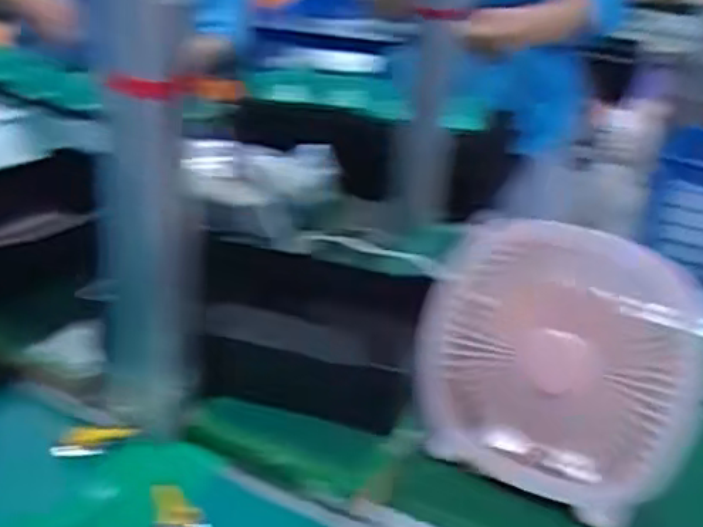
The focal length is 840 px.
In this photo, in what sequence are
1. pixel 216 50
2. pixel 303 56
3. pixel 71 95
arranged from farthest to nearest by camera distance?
pixel 303 56
pixel 216 50
pixel 71 95

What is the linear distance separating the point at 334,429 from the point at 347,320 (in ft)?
0.512

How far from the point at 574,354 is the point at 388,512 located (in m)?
0.167

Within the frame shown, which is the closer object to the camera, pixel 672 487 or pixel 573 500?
pixel 573 500

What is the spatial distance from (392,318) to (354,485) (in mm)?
192

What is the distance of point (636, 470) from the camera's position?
21.88 inches

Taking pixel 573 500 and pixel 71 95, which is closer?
pixel 573 500

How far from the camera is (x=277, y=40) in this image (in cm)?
187.8

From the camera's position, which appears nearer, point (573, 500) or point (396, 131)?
point (573, 500)

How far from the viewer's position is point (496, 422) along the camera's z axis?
60.8cm

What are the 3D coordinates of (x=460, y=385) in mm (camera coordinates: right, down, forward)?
(81, 91, 617)

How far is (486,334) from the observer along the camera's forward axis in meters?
0.604

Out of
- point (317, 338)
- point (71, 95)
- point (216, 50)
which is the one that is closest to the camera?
point (317, 338)

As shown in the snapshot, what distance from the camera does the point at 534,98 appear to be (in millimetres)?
1366

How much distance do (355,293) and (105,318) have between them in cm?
21.6

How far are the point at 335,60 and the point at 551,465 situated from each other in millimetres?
1348

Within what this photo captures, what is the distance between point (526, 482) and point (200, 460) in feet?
0.762

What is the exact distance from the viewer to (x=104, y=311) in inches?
28.50

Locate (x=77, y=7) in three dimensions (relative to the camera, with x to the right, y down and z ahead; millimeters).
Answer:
(-495, -462, 1552)

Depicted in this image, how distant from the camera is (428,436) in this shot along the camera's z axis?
62.8 cm

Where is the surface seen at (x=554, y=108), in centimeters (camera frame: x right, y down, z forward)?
(35.4, -27.0, 145.2)

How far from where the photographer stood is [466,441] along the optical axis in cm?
61.6

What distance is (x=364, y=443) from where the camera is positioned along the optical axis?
605 millimetres
